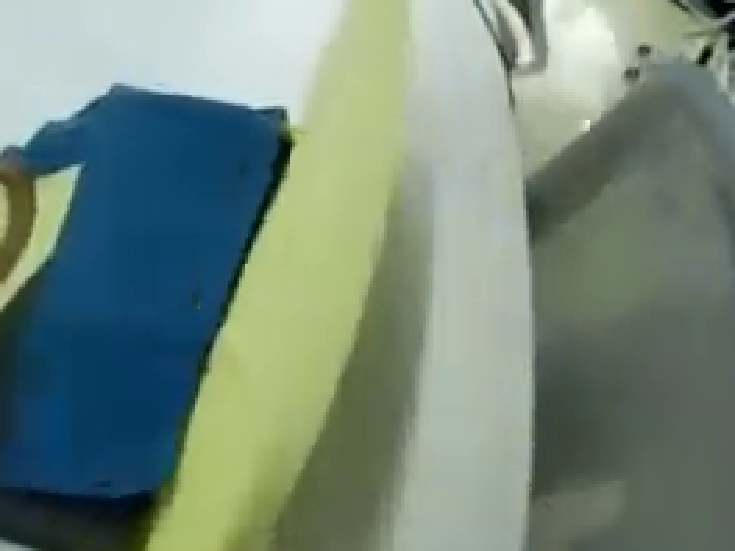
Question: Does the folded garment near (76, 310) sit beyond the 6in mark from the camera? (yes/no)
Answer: yes

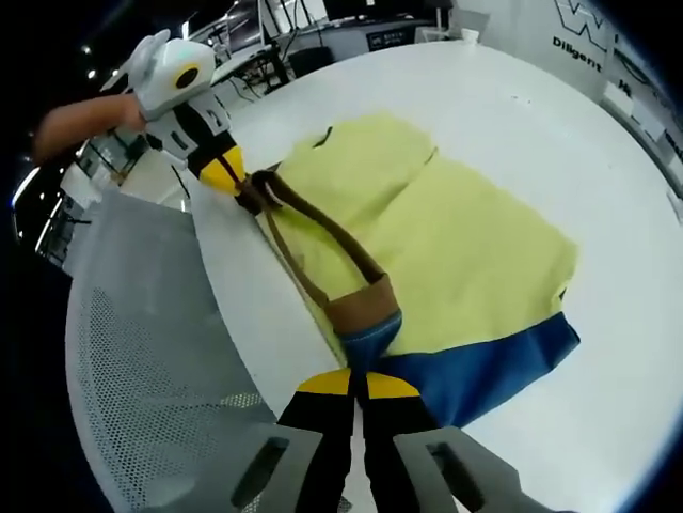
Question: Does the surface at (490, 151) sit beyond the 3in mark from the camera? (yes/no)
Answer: yes

